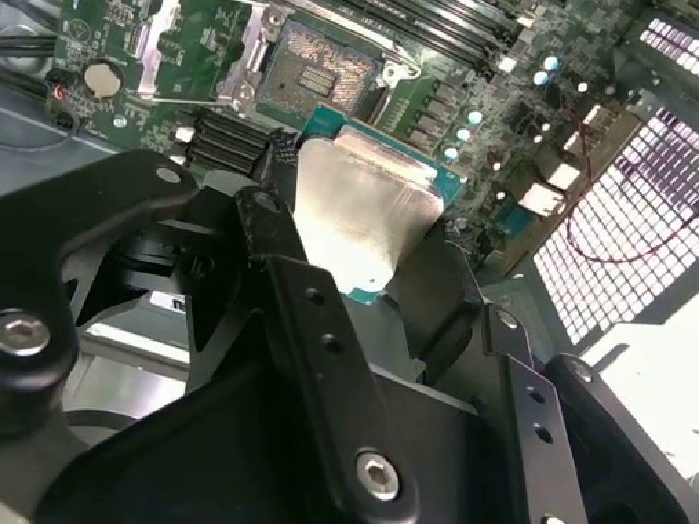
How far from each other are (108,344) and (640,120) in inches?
11.38

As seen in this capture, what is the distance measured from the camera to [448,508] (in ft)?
0.236

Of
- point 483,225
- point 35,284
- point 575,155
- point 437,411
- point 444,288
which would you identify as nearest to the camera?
point 35,284

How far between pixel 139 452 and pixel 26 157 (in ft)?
0.946

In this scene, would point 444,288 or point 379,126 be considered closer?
point 444,288

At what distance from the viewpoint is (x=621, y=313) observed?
0.865 feet

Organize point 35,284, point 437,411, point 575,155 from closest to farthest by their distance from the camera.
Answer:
point 35,284, point 437,411, point 575,155

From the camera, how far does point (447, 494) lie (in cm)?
7.4

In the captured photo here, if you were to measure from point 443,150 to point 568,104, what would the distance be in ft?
0.249

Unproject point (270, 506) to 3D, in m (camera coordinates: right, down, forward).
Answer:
(-0.009, 0.028, 0.062)

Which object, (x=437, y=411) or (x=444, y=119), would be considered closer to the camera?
(x=437, y=411)

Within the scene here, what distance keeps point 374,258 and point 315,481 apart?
9.4 centimetres

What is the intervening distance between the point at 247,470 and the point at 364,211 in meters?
0.090

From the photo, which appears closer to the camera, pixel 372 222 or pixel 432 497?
pixel 432 497

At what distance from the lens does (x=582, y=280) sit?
299 millimetres

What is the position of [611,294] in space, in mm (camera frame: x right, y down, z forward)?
(128, 16, 274)

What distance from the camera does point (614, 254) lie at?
283 mm

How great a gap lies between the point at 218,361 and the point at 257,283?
1.8 centimetres

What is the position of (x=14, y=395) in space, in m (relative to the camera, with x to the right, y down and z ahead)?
(-0.034, 0.014, 0.055)

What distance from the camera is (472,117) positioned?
31.9 centimetres

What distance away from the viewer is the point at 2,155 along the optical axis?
0.926 feet

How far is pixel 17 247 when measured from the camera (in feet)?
0.223

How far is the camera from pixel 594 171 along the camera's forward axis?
1.039ft
